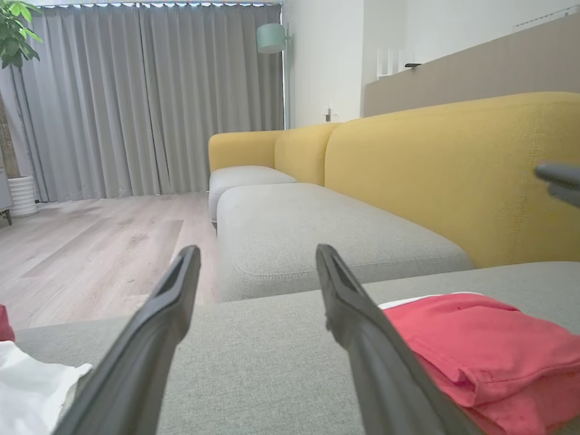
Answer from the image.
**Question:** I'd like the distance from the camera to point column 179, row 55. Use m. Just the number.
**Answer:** 3.18

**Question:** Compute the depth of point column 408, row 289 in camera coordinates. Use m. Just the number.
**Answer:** 0.44

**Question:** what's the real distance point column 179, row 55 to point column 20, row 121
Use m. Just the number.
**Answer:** 1.87

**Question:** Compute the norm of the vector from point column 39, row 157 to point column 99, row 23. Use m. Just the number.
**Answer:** 1.58

